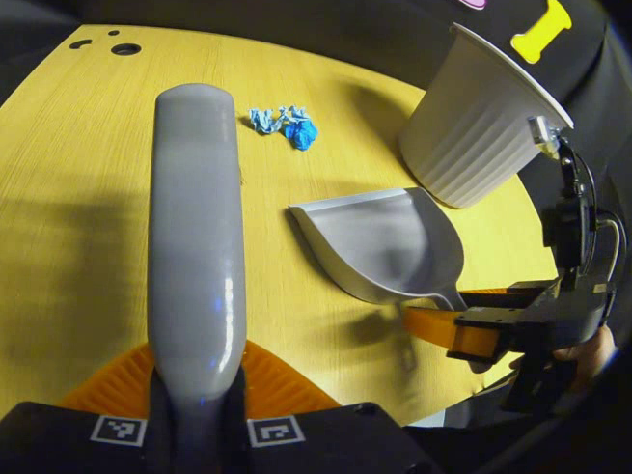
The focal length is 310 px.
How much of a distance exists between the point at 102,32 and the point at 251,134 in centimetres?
40.3

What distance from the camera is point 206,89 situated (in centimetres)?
12.2

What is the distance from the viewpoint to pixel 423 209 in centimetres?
41.2

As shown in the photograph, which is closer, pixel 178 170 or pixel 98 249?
pixel 178 170

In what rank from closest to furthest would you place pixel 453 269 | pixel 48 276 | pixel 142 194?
pixel 48 276
pixel 142 194
pixel 453 269

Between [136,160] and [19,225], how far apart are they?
0.481 feet

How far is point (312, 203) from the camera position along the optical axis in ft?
1.095

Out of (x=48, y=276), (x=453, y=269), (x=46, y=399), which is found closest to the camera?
(x=46, y=399)

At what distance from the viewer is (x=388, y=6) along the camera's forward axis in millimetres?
432

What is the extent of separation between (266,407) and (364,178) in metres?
0.360

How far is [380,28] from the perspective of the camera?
0.491 meters

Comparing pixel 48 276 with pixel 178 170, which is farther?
pixel 48 276

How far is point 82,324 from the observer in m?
0.184

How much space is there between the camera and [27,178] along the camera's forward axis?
201 millimetres

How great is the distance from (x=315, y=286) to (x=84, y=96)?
389mm

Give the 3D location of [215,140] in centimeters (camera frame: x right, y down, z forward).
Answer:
(-4.1, -4.6, 11.9)

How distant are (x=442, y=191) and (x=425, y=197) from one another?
58 mm

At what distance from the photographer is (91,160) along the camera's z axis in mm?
246

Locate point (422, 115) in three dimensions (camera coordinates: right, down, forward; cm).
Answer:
(17.7, -19.4, 42.2)

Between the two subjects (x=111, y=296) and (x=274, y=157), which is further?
(x=274, y=157)

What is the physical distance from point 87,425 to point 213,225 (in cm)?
9.2

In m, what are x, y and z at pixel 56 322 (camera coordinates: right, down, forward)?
(-0.194, 0.089, 0.173)

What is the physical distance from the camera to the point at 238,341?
0.360 feet
